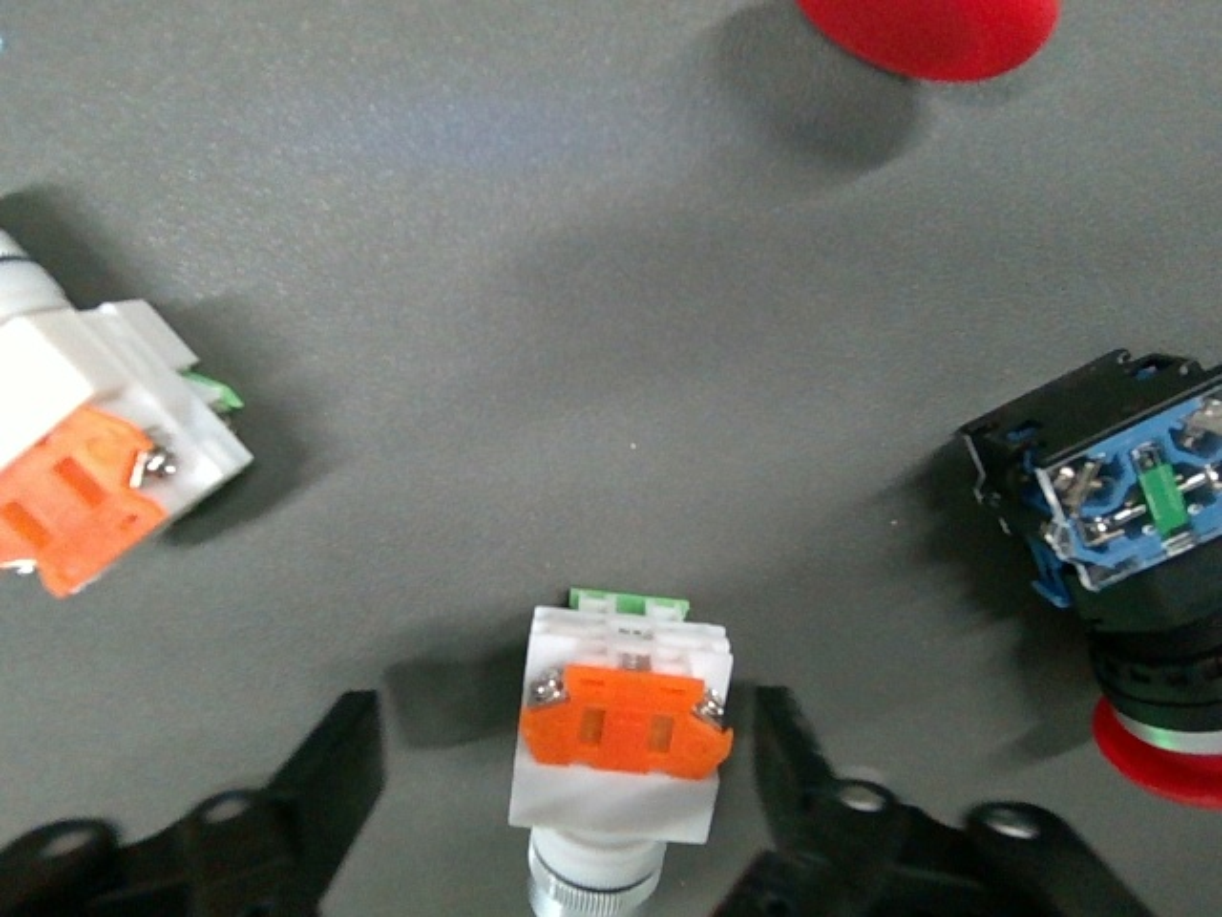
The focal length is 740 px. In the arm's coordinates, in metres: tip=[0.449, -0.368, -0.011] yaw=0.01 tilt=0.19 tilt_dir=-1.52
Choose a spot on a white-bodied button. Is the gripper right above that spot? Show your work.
White-bodied button: at (621, 738)
Where the gripper would land: (570, 746)
Offset right in the picture: about 0.012 m
Offset up in the picture: about 0.023 m
Picture right, in the arm's axes = (cos(yaw), sin(yaw)) = (cos(0.01), sin(0.01)) = (1.000, 0.010)
Picture up, in the arm's axes = (-sin(yaw), cos(yaw)) = (-0.010, 1.000)
Move = offset right * picture right + offset up * picture up = 0.012 * (1.000, 0.010) + 0.023 * (-0.010, 1.000) = (0.012, 0.023) m
New position = tip + move = (0.449, -0.368) + (0.012, 0.023) = (0.461, -0.345) m
Distance to move = sqrt(0.012^2 + 0.023^2) = 0.026 m
Lined up (within 0.02 m)? 0.026 >= 0.02, so no
